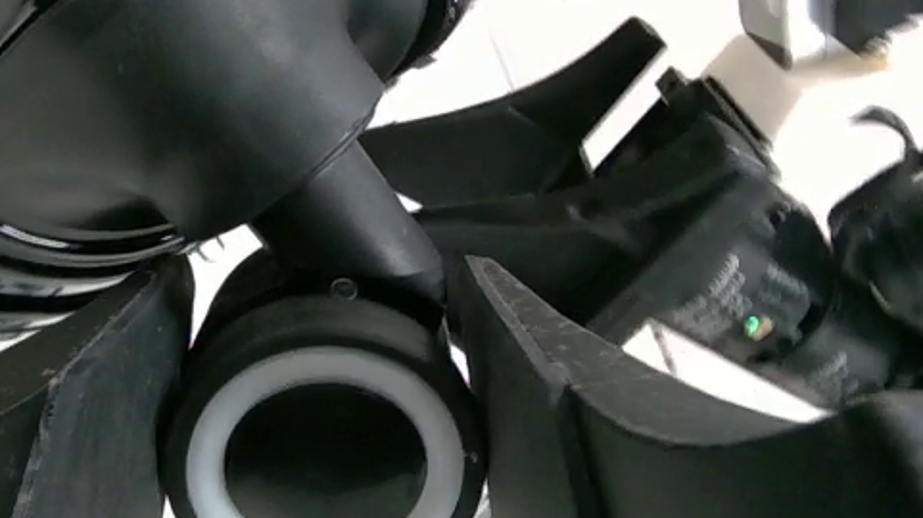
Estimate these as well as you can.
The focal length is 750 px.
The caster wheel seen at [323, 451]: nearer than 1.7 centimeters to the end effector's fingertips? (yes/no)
no
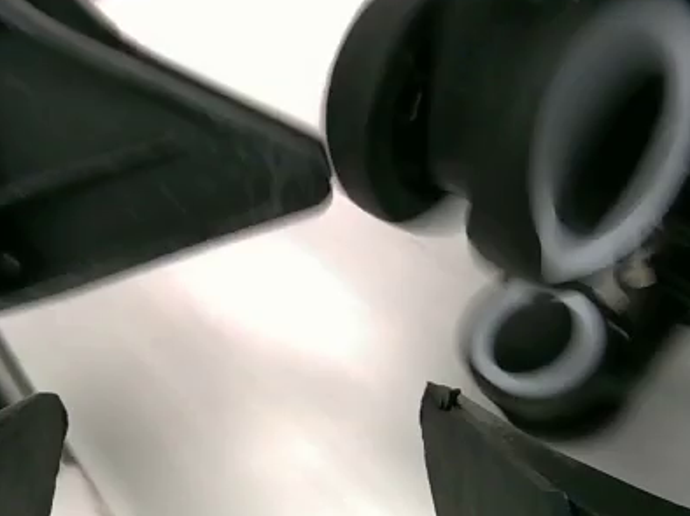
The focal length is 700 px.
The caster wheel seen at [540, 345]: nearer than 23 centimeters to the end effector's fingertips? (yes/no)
yes
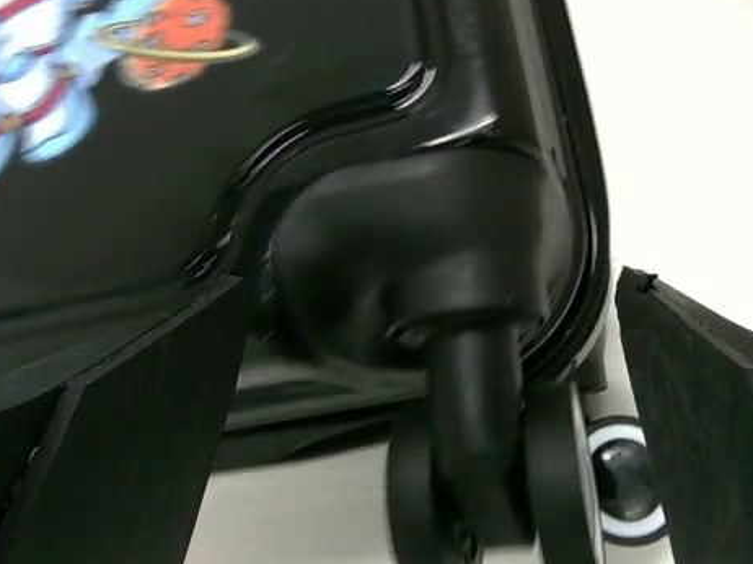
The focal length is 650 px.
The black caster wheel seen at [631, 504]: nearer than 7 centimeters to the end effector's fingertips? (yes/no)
no
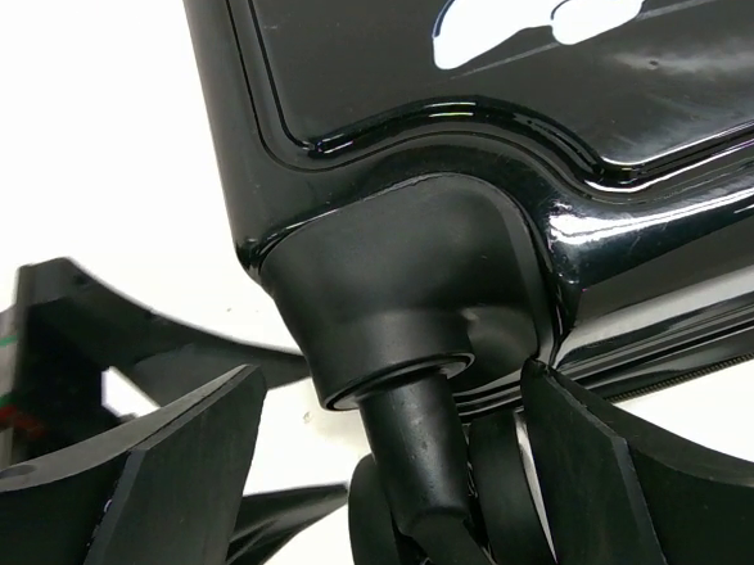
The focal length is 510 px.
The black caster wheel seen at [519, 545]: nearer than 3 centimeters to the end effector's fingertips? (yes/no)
no
